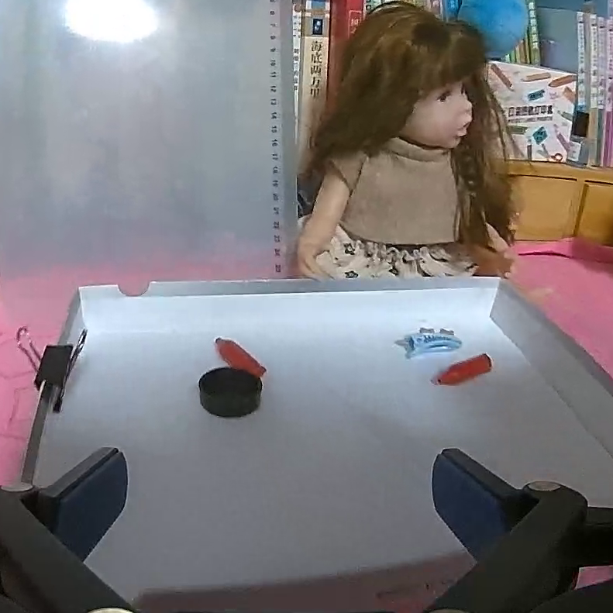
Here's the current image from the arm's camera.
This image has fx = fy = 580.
[request] For a two-finger grasp, how wide is the black cap at (229,392), in mm? Roughly is fine. Leave out the unit.
[reply] 32
[request] Report the depth value at the shallow white tray at (301,504). Use mm. Roughly is fine. Leave out the unit.
[reply] 250
[request] For this photo, is the translucent clipboard at (146,98) or the black cap at (229,392) closer to the camera?
[reply] black cap
